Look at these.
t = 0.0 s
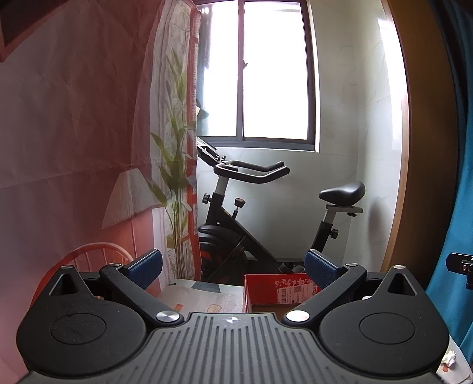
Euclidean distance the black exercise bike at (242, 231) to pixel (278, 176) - 41 cm
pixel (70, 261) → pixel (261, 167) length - 109 cm
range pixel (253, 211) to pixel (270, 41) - 125 cm
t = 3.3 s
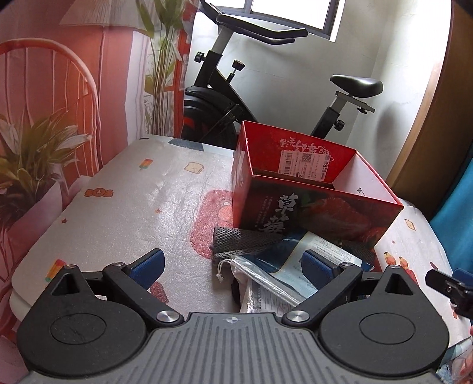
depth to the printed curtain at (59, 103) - 25 cm
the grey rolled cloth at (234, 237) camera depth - 32 cm
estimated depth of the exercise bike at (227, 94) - 92 cm
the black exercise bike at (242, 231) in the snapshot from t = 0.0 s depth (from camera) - 117 cm
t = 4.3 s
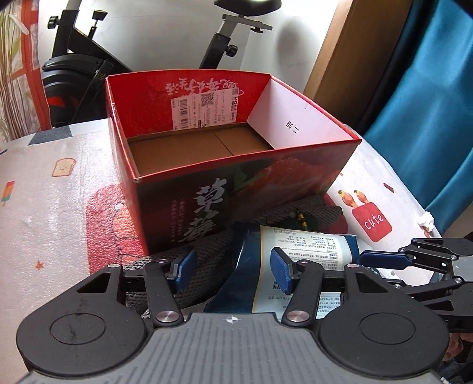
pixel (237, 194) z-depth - 21 cm
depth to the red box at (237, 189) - 20 cm
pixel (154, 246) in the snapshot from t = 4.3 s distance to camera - 20 cm
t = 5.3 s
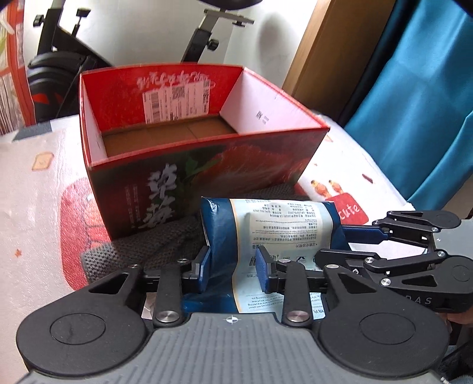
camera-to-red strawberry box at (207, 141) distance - 18 cm
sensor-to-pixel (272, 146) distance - 24 cm
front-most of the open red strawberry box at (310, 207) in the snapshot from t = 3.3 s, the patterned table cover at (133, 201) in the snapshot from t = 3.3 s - the open red strawberry box
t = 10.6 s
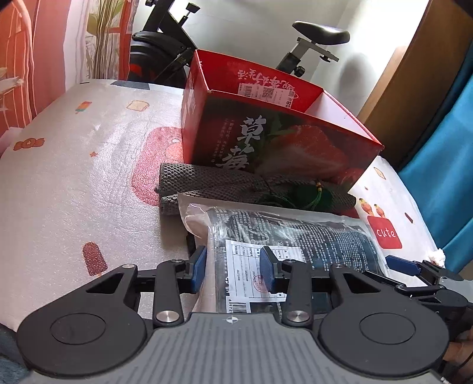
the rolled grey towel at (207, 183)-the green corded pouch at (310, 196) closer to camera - the rolled grey towel
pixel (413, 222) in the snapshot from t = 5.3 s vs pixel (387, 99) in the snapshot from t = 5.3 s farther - pixel (387, 99) in the snapshot from t = 5.3 s
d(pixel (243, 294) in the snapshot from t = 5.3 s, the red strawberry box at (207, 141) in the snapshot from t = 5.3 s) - 13 cm
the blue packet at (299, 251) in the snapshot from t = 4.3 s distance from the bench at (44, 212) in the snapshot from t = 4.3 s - 32 cm
